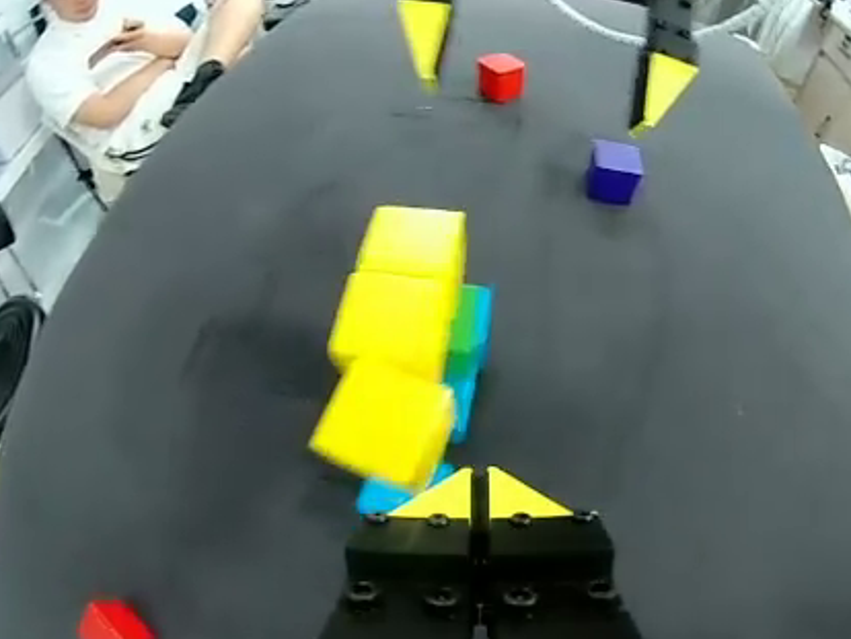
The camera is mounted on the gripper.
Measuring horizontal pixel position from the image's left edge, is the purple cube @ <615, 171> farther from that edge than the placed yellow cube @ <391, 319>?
yes
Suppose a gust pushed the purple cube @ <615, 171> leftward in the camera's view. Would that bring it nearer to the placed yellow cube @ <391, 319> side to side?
yes
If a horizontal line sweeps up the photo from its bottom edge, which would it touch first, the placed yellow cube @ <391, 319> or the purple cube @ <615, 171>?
the placed yellow cube
